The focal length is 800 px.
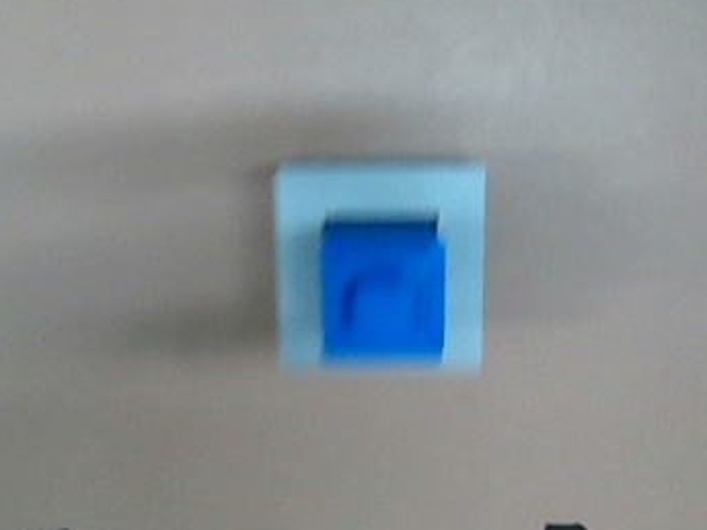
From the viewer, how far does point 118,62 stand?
0.412 meters

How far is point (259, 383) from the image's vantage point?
1.456 ft

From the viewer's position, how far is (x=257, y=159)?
1.380 ft

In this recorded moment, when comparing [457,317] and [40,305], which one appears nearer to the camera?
[457,317]

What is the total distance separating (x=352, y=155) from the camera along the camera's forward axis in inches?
16.51

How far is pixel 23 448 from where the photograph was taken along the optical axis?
45.3cm

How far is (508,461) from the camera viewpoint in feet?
1.475

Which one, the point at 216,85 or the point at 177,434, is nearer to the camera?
the point at 216,85

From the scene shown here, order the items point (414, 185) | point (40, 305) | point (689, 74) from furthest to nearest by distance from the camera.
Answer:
point (40, 305), point (689, 74), point (414, 185)

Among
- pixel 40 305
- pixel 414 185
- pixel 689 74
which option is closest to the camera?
pixel 414 185

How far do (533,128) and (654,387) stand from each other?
16.1 cm

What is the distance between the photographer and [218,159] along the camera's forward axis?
42.1 centimetres

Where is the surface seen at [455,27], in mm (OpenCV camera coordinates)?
(53, -123, 406)

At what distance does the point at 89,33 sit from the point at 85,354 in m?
0.173

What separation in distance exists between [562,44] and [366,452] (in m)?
0.247

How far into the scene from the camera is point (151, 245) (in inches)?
16.94

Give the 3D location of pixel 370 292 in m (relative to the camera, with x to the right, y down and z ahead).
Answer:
(0.007, 0.011, 0.318)

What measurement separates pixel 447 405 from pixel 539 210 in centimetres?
12.0

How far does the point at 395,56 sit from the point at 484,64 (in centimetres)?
4.6

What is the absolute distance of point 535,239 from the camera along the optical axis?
426 millimetres

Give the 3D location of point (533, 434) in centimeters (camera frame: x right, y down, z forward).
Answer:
(10.2, 9.6, 44.7)

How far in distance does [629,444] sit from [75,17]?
0.381 m

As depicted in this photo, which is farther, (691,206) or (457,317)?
(691,206)
